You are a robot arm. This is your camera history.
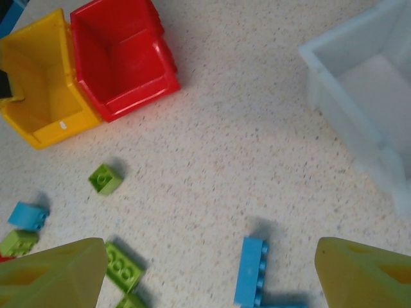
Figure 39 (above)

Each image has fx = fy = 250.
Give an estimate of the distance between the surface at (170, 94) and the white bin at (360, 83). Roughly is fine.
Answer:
24 cm
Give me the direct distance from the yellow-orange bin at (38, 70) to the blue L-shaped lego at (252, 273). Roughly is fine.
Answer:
47 cm
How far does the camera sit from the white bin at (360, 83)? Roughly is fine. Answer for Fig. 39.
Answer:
30 cm
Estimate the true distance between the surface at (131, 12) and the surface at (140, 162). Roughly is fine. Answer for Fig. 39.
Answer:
24 cm
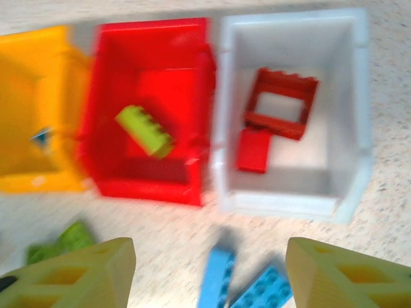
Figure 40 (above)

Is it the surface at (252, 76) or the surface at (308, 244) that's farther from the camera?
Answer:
the surface at (252, 76)
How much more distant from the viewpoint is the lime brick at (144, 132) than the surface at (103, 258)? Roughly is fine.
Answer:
20 cm
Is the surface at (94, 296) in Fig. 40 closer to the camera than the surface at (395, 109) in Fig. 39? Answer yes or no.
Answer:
yes
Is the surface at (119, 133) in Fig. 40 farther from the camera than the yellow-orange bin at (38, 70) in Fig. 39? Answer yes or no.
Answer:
no
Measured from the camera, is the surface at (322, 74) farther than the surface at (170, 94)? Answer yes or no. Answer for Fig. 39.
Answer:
no
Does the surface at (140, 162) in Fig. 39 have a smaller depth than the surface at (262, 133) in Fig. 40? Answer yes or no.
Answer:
no
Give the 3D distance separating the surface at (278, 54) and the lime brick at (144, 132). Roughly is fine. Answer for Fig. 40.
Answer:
17 cm
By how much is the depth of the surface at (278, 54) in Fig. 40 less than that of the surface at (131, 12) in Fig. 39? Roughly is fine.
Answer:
12 cm
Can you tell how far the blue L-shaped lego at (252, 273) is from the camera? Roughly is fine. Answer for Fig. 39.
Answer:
24 cm
